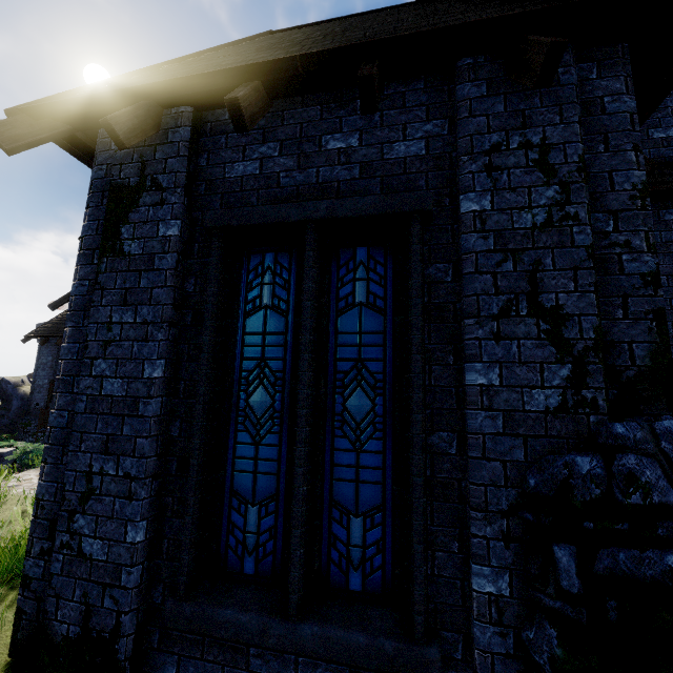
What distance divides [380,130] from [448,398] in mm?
2763

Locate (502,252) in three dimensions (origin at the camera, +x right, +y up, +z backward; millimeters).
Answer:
(1380, 697, -2805)

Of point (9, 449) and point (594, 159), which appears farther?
point (9, 449)

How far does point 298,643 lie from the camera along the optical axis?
2699 millimetres

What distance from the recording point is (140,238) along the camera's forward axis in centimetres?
363

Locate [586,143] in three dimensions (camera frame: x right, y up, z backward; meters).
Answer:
(2.23, 1.72, -3.00)

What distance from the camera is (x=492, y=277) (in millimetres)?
2789

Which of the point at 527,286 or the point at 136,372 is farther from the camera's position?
the point at 136,372

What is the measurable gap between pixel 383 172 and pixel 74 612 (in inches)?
200

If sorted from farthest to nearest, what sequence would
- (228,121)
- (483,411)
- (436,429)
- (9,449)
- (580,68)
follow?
(9,449) → (228,121) → (580,68) → (436,429) → (483,411)

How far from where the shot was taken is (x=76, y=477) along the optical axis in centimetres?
331

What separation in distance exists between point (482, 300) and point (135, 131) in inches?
155

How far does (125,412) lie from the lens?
3311mm

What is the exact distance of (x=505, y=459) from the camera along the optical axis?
255 centimetres

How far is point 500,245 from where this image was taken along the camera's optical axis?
2.82m

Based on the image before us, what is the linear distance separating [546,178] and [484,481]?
2527 mm

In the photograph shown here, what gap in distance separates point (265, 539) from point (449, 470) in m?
1.82

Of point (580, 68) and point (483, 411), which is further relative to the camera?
point (580, 68)

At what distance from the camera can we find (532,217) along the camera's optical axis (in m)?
2.80

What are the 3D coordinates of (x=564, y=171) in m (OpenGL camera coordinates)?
(1.90, 1.37, -2.81)

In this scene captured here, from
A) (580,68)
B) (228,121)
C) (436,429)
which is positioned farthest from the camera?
(228,121)

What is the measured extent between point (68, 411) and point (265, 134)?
3761mm

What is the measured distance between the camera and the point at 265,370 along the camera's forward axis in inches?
135
